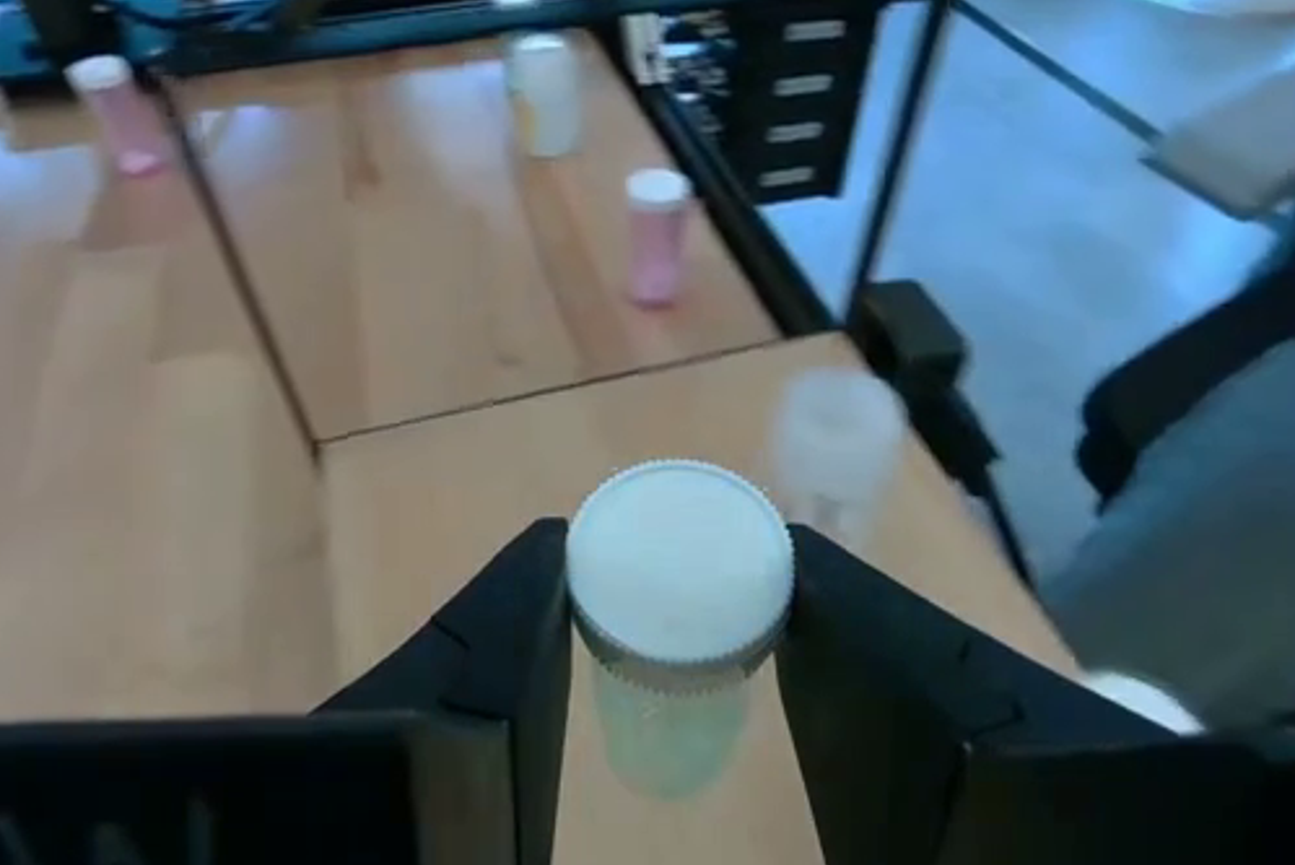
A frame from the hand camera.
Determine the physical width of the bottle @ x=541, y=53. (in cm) 3.9 cm
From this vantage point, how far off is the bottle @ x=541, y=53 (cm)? 46.9 cm
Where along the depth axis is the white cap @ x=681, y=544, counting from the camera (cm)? 9.9 cm
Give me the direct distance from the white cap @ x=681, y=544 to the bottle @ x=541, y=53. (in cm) 43.5 cm
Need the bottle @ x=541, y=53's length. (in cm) 6.7 cm
